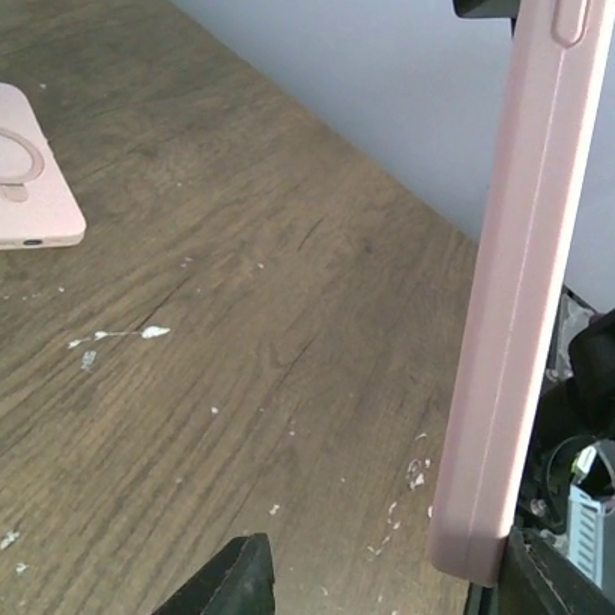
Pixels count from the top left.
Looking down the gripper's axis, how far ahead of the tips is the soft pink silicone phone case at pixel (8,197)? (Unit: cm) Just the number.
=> 32.5
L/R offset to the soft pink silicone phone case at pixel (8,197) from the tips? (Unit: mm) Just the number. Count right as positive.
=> -247
